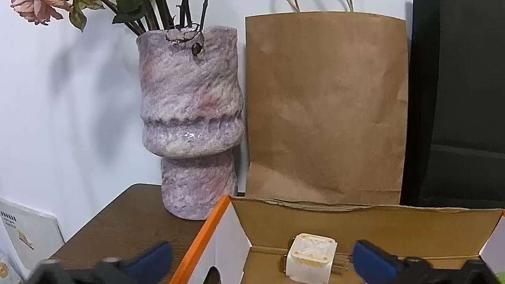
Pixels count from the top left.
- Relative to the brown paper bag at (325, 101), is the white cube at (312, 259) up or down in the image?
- Down.
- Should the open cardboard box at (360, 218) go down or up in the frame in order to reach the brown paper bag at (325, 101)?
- Up.
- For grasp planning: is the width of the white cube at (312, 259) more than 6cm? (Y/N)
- N.
